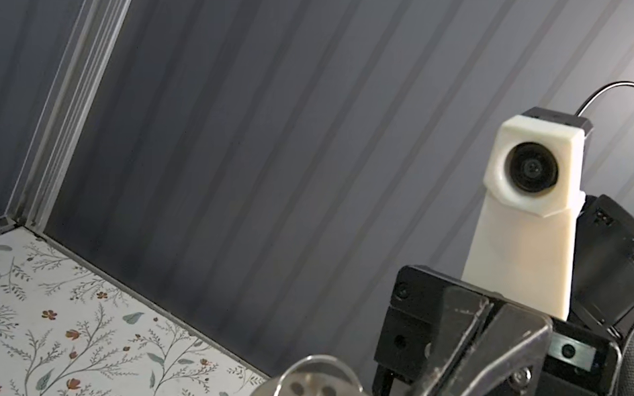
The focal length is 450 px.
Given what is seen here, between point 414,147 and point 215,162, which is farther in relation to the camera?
point 215,162

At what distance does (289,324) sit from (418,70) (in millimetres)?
442

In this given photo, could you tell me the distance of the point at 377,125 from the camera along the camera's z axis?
0.655 m

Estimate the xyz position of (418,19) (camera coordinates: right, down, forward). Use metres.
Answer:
(0.140, -0.225, 0.600)

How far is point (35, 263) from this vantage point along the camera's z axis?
29.89 inches

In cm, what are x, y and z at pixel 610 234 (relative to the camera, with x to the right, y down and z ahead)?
(16.6, 1.9, 22.6)

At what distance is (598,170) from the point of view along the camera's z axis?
0.576 m

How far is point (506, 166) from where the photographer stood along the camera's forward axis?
0.176 meters

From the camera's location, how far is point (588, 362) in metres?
0.173

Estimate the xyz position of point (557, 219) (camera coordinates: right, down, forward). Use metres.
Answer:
(0.098, 0.008, 0.168)

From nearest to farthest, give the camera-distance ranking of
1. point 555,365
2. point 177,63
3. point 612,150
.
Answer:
point 555,365 < point 612,150 < point 177,63

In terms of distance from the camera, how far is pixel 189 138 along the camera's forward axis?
748 mm

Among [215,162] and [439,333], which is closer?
[439,333]

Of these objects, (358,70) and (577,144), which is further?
(358,70)

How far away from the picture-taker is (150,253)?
0.826m

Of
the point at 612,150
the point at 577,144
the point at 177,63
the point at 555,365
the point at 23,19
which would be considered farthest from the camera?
the point at 177,63

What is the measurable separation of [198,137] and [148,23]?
158mm

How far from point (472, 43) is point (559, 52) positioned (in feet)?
0.388

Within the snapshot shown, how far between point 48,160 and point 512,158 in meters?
0.790

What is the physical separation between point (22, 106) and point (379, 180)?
1.618 feet

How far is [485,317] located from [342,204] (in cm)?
53.7

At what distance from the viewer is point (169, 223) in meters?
0.800

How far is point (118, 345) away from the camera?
27.73 inches
